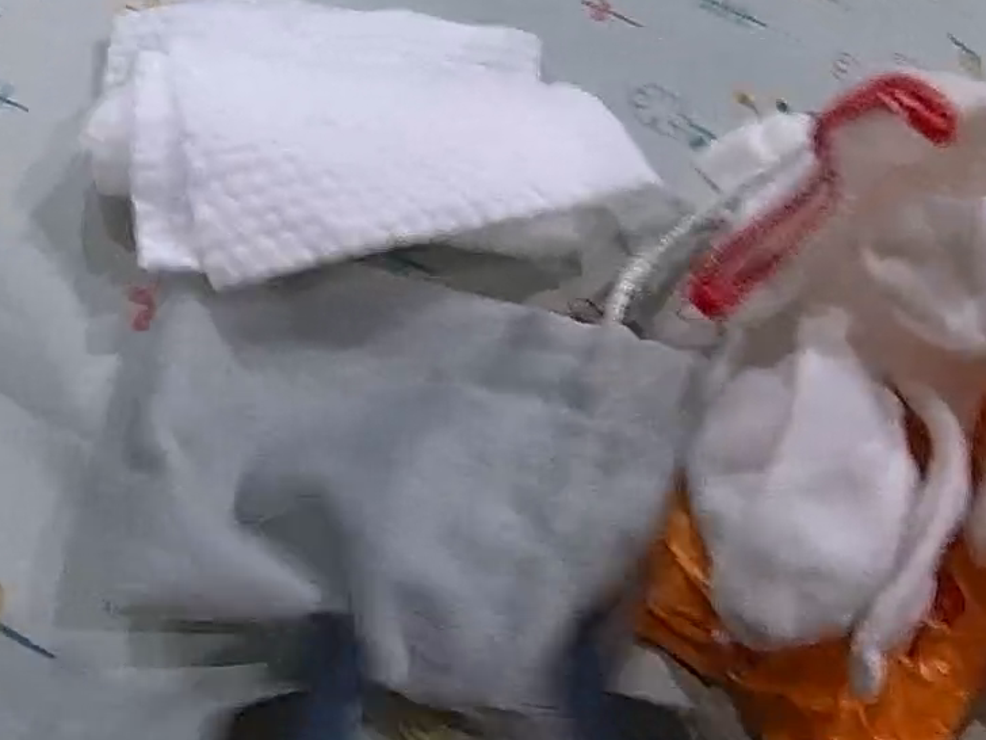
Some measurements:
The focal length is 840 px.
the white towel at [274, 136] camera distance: 13.7 cm
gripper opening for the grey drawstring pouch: 5.4 cm
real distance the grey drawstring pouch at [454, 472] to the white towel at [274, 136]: 6.6 cm
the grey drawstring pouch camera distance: 12.6 cm
